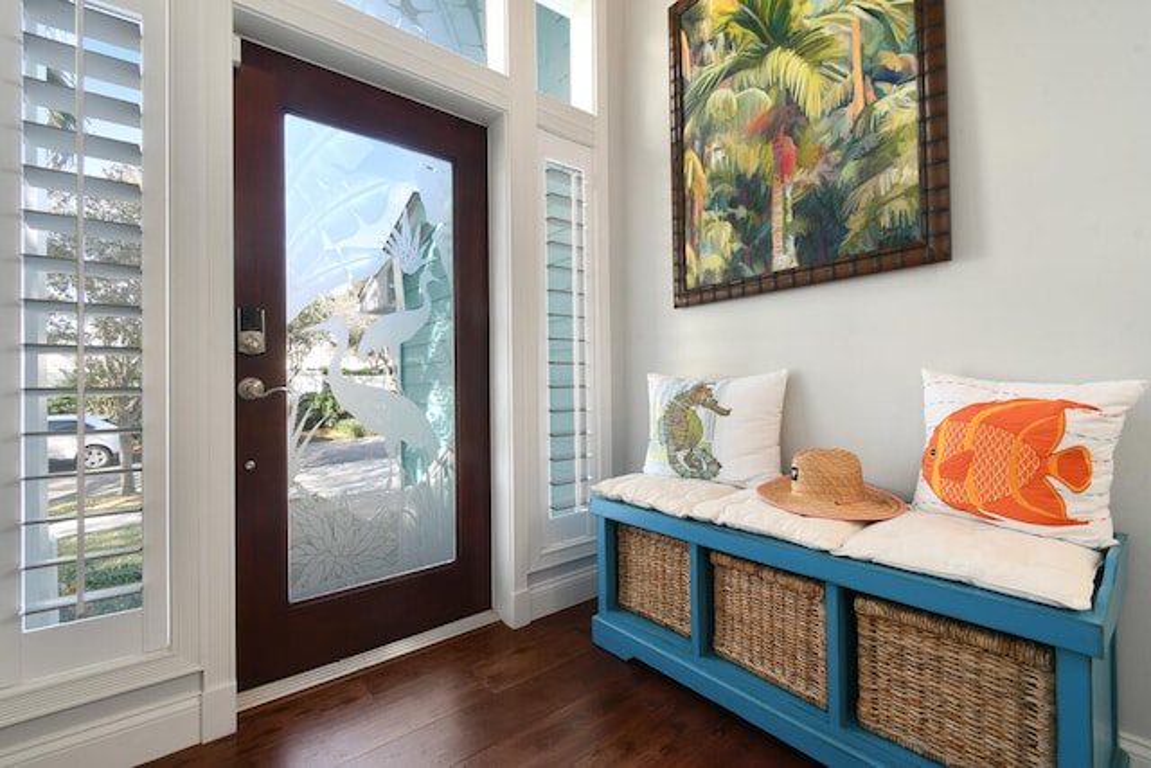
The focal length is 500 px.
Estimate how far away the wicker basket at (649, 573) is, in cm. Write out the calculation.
Endpoints: (618, 525), (688, 635)
Physical span ~ 43.9 cm
Span in the image = sqrt((688 - 618)**2 + (635 - 525)**2) = 130 px
Depth = focal length * physical span / span in the image = 500 * 43.9 / 130 = 168.8 cm
